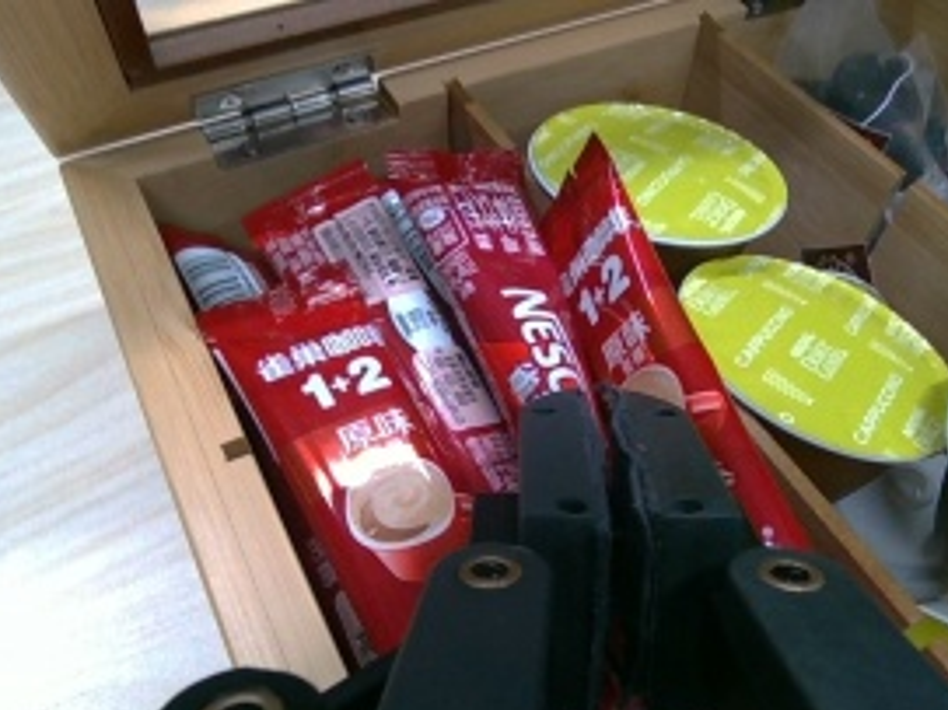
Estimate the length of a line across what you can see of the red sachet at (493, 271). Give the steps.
Real size: about 1.9 cm
Edge pixels: (442, 294), (542, 251)
Size in the image = sqrt((542 - 442)^2 + (294 - 251)^2) = 109 px
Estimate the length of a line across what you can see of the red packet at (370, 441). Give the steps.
Real size: about 2.1 cm
Edge pixels: (292, 484), (418, 416)
Size in the image = sqrt((418 - 292)^2 + (484 - 416)^2) = 143 px
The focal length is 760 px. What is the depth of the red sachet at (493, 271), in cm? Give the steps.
Distance = focal length * real size / size in the image = 760 * 1.9 / 109 = 13.2 cm
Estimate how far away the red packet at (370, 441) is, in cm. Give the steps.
Distance = focal length * real size / size in the image = 760 * 2.1 / 143 = 11.2 cm
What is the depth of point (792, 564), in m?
0.065
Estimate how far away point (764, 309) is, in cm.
13.4
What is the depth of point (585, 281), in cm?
12.9
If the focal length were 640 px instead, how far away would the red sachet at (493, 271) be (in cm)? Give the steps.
Distance = focal length * real size / size in the image = 640 * 1.9 / 109 = 11.2 cm
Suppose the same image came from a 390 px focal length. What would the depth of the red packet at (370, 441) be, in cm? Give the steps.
Distance = focal length * real size / size in the image = 390 * 2.1 / 143 = 5.7 cm
